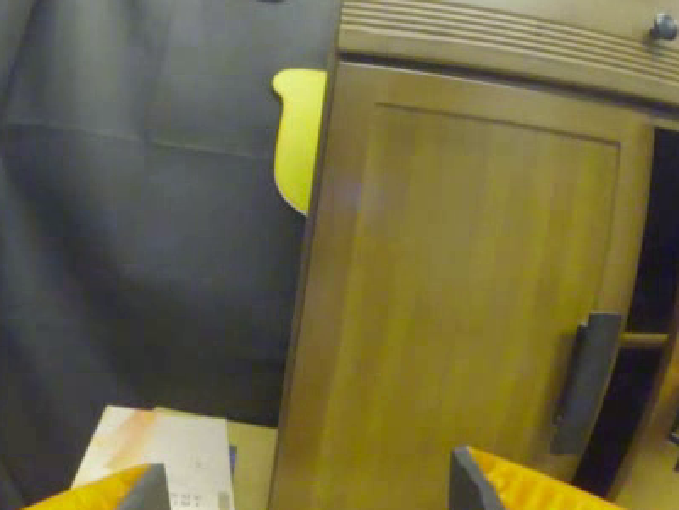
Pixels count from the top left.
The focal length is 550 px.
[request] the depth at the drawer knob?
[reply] About 39.7 centimeters.
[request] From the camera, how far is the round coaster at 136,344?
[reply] I can't tell, because I don't see any round coaster.
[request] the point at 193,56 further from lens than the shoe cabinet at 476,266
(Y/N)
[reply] Y
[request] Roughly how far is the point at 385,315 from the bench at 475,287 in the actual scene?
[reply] I can't see the bench here.
